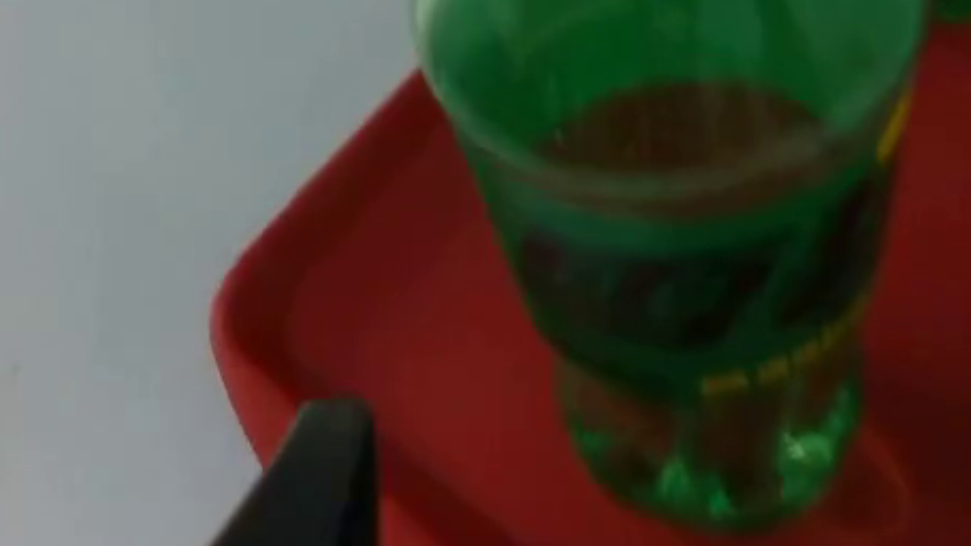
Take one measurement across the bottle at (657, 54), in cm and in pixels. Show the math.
Physical size: about 5.9 cm
Endpoints: (419, 54), (916, 54)
Apparent size = 916 - 419 = 497 px
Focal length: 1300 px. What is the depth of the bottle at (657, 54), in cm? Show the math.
Depth = focal length * physical size / apparent size = 1300 * 5.9 / 497 = 15.4 cm
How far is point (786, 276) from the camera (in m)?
0.170
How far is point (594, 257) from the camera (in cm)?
16.7
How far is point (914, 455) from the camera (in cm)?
28.0
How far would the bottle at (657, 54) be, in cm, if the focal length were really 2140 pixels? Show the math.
Depth = focal length * physical size / apparent size = 2140 * 5.9 / 497 = 25.4 cm
